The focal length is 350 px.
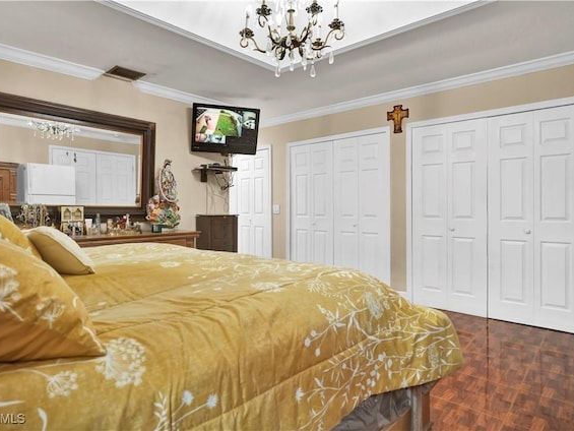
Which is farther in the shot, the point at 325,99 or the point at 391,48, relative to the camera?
the point at 325,99

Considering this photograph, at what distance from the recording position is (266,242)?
548 centimetres

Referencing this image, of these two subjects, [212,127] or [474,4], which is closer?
[474,4]

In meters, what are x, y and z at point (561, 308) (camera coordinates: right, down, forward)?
(2.49, 0.84, 3.27)

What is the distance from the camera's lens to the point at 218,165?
4.48 meters

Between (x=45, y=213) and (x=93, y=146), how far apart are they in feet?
2.74

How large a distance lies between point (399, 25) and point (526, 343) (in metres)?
2.77

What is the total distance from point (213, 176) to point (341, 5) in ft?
8.69

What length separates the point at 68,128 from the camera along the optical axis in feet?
11.1

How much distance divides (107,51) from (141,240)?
68.0 inches

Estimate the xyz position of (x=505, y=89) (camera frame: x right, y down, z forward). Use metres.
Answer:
(2.16, -1.24, 3.56)

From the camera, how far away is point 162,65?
135 inches

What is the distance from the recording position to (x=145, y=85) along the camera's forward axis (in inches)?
154

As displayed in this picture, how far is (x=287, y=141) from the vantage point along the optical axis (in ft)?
17.3

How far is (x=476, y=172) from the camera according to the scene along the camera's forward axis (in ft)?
12.1

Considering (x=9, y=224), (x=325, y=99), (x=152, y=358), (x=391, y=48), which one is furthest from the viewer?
(x=325, y=99)

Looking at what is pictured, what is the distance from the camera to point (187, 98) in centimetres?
433

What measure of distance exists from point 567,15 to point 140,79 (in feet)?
12.5

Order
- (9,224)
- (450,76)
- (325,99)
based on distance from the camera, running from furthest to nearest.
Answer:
(325,99), (450,76), (9,224)

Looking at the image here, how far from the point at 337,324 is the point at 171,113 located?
12.2 feet

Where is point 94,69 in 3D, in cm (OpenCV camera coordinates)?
(-190, -144, 347)

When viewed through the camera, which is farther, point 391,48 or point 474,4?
point 391,48

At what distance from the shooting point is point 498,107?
3596 millimetres
